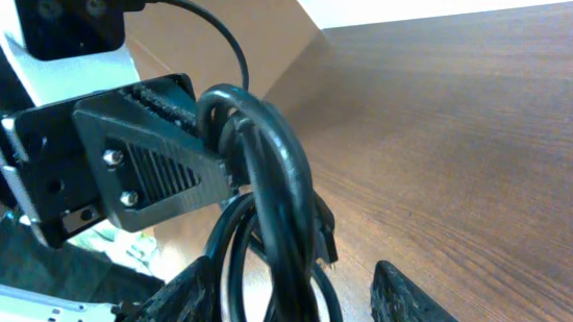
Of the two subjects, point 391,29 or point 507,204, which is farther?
point 391,29

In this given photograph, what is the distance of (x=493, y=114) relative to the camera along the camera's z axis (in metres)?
0.451

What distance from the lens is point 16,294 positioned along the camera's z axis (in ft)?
1.331

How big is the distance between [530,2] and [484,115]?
22.8 centimetres

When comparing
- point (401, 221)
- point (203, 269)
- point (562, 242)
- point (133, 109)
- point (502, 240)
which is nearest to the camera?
point (203, 269)

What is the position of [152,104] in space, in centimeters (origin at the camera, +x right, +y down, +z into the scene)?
(-6.1, -2.6, 15.6)

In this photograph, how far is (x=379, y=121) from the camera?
60.6 centimetres

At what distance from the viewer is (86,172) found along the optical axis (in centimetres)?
16.0

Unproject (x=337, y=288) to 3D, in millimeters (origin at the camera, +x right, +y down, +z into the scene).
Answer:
(68, 171, 456)

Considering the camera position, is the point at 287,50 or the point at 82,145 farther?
the point at 287,50

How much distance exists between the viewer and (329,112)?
0.737m

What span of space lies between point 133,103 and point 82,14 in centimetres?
4.5

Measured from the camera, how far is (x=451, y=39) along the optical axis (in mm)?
606

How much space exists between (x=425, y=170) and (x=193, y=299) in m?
0.453

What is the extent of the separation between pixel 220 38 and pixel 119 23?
33.01 inches

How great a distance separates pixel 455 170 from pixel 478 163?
29 mm

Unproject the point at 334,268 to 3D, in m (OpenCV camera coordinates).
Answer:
(0.069, 0.151, 0.478)

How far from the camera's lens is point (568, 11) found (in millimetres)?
465

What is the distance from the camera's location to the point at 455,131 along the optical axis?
1.559 feet

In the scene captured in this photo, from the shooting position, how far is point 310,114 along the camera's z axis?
0.790 meters

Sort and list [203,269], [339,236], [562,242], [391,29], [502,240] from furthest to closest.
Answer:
[391,29] → [339,236] → [502,240] → [562,242] → [203,269]

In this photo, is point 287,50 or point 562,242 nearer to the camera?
point 562,242

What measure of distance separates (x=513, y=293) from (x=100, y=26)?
15.42 inches
